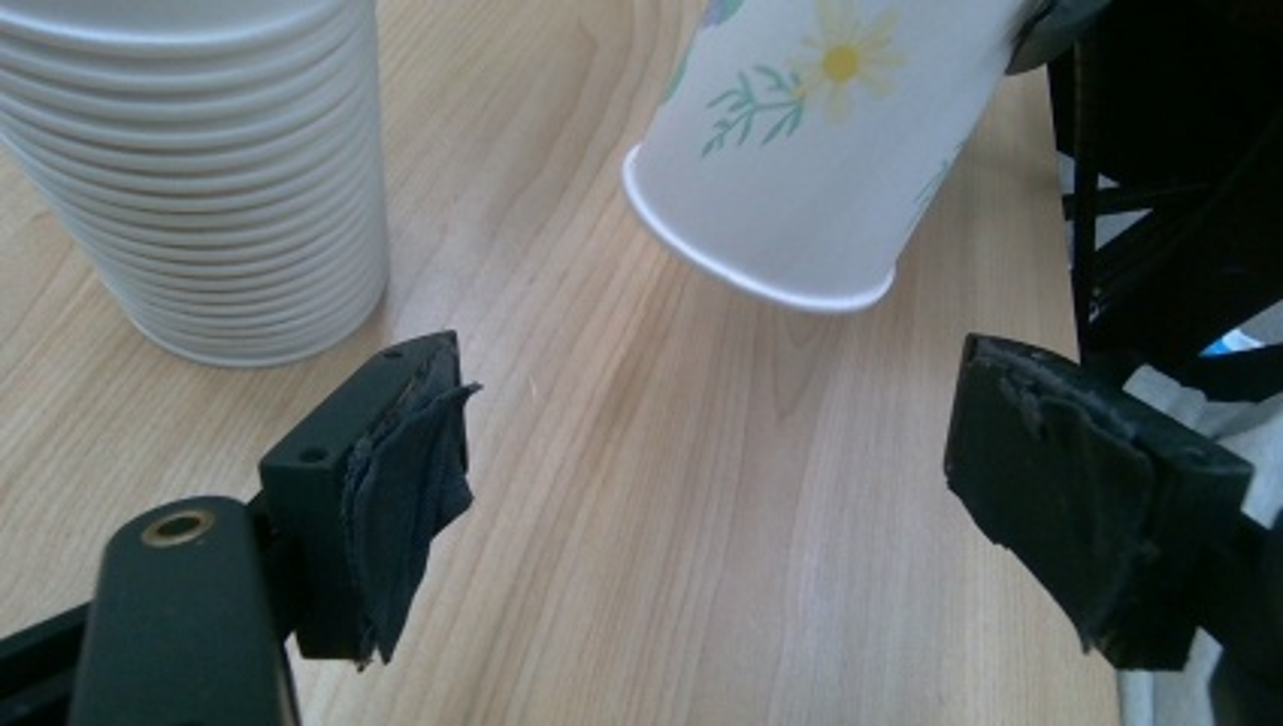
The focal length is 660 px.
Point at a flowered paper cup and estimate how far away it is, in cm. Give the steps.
Pixel: (785, 170)
Opposite edges: (692, 43), (943, 176)
Apparent size = √((943 − 692)² + (176 − 43)²) = 284 px
True size ≈ 5.1 cm
Distance from the camera = focal length × true size ÷ apparent size = 660 × 5.1 ÷ 284 = 11.9 cm
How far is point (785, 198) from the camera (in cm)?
11.3
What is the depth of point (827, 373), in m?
0.24
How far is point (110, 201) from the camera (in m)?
0.12
